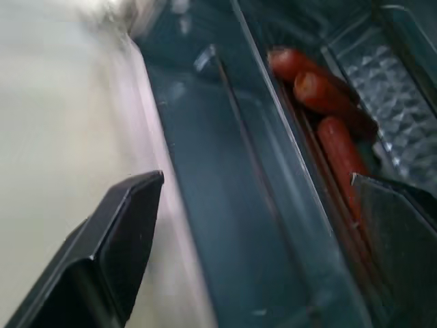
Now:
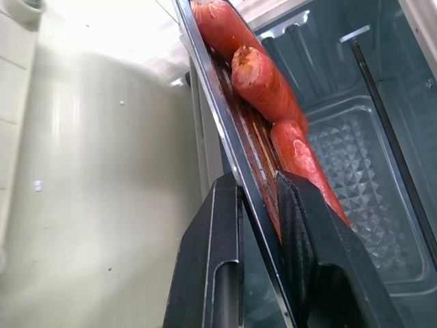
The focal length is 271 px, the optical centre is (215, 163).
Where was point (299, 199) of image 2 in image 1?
on the gripper
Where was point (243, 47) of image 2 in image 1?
moved
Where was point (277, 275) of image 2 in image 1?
on the gripper
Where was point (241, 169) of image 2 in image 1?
moved
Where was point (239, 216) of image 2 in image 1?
on the gripper
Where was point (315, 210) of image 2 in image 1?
on the gripper
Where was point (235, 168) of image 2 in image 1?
moved
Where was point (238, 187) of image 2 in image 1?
on the gripper
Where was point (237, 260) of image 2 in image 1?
on the gripper
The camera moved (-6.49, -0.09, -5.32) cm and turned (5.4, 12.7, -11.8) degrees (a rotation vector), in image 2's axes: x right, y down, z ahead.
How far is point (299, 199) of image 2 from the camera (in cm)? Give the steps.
Same point in image 1: it moves with the camera, so can't triangulate
Depth ~ 7.3 cm
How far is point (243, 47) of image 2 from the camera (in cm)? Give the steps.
Same point in image 1: it moved, so can't triangulate
Depth ~ 12.0 cm
